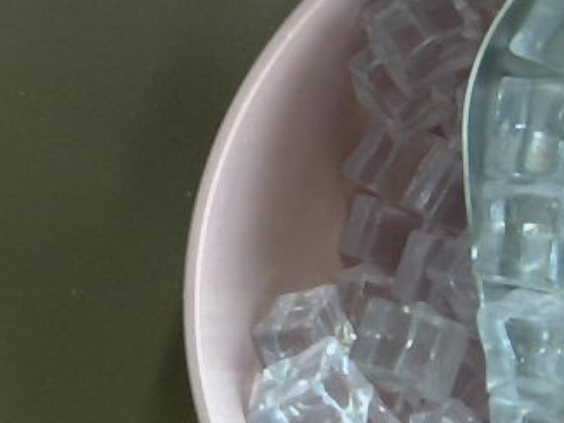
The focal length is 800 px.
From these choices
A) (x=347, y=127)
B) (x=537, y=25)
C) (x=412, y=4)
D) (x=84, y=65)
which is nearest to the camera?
(x=537, y=25)

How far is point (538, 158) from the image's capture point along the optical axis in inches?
7.55

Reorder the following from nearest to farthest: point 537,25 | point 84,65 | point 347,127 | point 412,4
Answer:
1. point 537,25
2. point 412,4
3. point 347,127
4. point 84,65

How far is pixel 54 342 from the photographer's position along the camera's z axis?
28.2 centimetres

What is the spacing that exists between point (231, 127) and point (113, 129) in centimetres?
11.0

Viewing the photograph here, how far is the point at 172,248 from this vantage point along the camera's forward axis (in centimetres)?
28.0

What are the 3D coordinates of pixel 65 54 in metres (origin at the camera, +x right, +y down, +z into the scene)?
(-0.077, -0.056, 0.277)

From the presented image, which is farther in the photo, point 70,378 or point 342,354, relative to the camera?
point 70,378

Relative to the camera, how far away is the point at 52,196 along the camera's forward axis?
0.28m

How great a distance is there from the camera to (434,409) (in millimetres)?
224

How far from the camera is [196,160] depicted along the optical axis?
0.28 meters

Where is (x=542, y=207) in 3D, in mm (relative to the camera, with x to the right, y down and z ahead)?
(61, -1, 192)

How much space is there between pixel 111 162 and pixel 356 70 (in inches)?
3.83

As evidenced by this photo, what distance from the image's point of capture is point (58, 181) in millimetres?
279

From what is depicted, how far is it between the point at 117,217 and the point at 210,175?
10.8 centimetres

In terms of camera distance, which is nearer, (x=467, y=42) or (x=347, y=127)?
(x=467, y=42)

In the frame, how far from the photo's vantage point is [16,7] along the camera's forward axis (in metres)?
0.28

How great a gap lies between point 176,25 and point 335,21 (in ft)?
0.30

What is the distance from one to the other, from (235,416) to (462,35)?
115 millimetres

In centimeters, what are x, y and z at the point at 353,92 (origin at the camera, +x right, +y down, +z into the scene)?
(2.1, -3.6, 24.3)

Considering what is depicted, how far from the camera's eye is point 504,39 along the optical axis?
0.18 meters

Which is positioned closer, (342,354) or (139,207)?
(342,354)

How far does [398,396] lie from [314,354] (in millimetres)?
30
